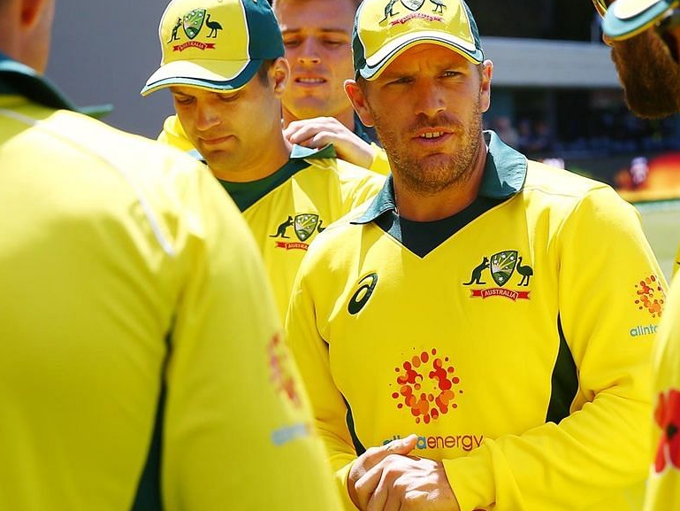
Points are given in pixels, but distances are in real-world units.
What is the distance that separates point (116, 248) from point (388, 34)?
192 cm

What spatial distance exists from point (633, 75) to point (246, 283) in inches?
66.5

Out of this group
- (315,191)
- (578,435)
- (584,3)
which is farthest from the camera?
(584,3)

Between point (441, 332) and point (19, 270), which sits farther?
point (441, 332)

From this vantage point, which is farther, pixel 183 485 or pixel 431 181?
pixel 431 181

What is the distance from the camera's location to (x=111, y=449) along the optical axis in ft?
5.43

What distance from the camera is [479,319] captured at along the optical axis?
10.4ft

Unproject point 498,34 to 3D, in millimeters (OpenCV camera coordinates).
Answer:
(3904, -5454, 34161)

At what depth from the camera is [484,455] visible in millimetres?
3033

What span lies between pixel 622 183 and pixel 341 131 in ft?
85.2

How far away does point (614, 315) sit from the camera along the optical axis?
309 centimetres

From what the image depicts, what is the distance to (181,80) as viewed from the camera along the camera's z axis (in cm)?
441

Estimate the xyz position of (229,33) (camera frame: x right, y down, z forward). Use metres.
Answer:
(-0.36, -0.72, 4.53)

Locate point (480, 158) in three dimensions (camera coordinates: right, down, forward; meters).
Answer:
(0.35, -0.24, 3.42)

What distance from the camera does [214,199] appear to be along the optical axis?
1.73m

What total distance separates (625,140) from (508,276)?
108ft

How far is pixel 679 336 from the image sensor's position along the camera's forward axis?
1.71 metres

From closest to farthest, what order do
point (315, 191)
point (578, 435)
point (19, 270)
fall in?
1. point (19, 270)
2. point (578, 435)
3. point (315, 191)

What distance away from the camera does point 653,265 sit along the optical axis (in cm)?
322

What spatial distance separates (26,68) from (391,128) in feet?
5.85

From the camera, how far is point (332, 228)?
3.55m

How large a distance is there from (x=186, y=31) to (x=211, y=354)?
3.06 m

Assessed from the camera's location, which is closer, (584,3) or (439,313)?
(439,313)
